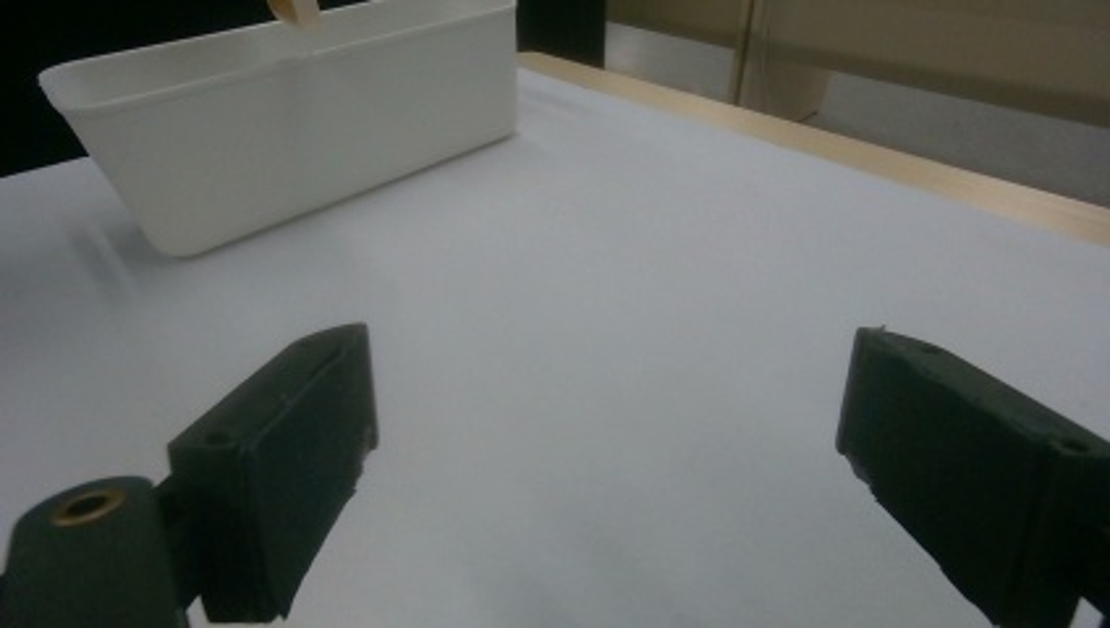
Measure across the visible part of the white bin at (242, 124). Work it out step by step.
Physical span ≈ 25.6 cm
Opposite edges: (99, 164), (515, 80)
Span in the image = √((515 − 99)² + (164 − 80)²) = 424 px
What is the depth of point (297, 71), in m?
0.315
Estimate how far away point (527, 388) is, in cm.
24.7
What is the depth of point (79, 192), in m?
0.403
